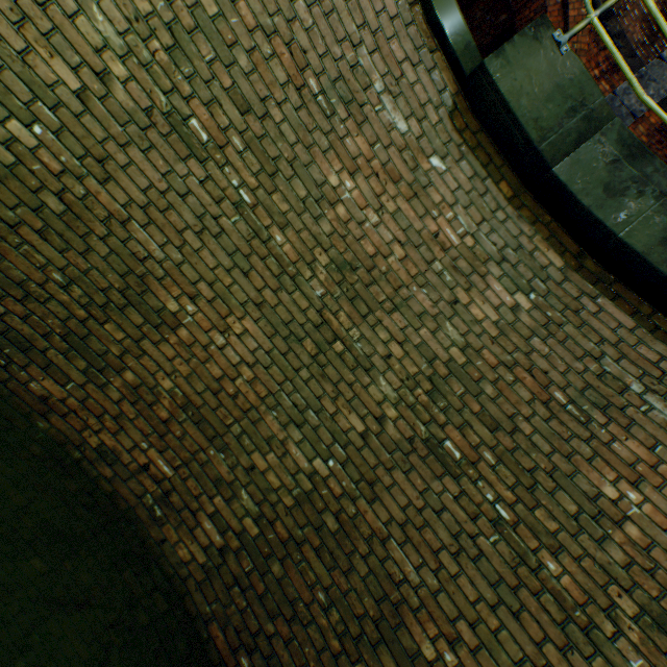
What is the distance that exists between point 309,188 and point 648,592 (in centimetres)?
356

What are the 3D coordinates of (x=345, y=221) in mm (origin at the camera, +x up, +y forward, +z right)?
(944, 2811, 101)

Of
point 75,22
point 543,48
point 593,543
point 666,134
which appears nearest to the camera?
point 75,22

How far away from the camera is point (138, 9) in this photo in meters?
2.07

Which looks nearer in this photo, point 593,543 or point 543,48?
point 593,543

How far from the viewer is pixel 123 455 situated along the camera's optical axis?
273cm

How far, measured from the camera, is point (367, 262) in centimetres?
284

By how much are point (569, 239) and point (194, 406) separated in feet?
11.5

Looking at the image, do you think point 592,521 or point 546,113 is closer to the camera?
point 592,521

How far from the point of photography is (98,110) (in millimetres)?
2201

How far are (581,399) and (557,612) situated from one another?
144cm

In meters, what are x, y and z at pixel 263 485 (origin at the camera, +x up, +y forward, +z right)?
(-1.25, 2.74, -0.58)

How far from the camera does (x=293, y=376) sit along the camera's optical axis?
283 cm

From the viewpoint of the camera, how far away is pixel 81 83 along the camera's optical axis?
6.95 ft

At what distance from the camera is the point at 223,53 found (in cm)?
231

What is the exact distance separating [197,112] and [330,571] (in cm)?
353

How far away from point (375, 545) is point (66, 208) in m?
3.31

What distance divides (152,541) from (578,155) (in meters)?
4.59

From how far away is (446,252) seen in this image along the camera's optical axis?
2902 mm

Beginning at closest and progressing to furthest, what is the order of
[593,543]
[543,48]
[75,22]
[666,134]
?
[75,22] → [593,543] → [543,48] → [666,134]

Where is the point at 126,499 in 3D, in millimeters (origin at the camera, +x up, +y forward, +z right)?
(-1368, 2744, -1702)

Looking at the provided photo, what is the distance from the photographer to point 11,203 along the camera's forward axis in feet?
7.28

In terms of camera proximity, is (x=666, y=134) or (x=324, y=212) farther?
(x=666, y=134)
